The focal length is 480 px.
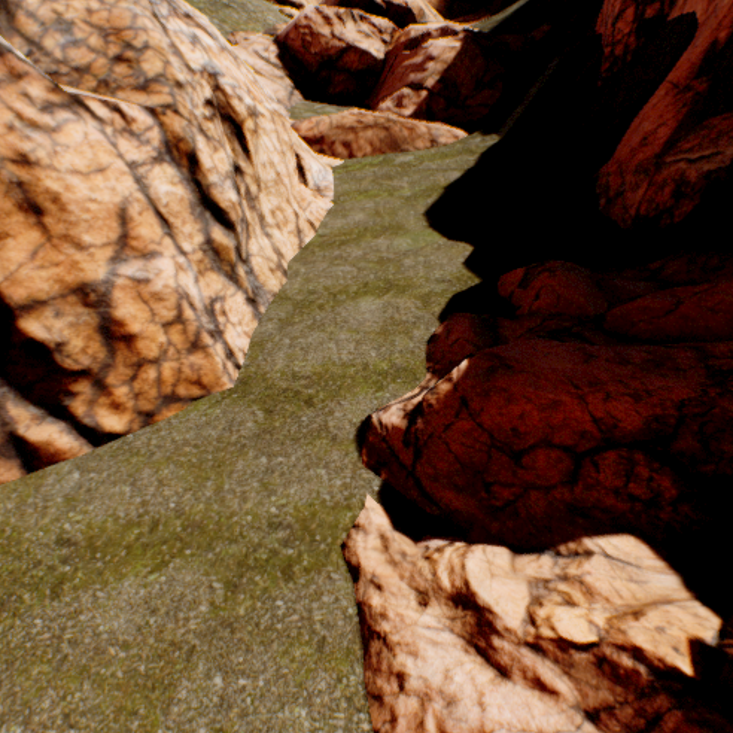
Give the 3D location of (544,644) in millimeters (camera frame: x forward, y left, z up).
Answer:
(4587, -1772, -2758)

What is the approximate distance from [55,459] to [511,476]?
717 cm

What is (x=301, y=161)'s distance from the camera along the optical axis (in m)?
15.7

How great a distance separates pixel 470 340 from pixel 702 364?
12.1ft

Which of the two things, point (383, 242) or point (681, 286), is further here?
point (383, 242)

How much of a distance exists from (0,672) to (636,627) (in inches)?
273

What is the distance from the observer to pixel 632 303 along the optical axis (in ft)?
26.0

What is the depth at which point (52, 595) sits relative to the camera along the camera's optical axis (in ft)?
20.3

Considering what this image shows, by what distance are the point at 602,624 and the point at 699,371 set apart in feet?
11.0

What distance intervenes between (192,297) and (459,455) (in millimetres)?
5647

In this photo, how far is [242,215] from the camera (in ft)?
34.4

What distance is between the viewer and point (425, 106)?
2193 centimetres

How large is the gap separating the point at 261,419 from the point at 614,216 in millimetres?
9388

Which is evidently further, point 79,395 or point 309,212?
point 309,212

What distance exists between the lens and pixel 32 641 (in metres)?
5.74

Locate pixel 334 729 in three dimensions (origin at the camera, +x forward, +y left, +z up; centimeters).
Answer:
(468, 31, -363)

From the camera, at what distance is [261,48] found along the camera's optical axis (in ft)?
90.5

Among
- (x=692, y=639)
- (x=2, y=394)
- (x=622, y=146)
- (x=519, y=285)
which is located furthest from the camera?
(x=622, y=146)

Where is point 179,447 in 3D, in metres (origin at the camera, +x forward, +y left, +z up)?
(7.94, 3.06, -1.34)

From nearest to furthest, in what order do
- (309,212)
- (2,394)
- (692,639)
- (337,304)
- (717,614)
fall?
(692,639), (717,614), (2,394), (337,304), (309,212)

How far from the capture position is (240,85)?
1179cm

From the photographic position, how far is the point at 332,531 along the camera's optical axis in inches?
251

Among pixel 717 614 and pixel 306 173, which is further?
pixel 306 173
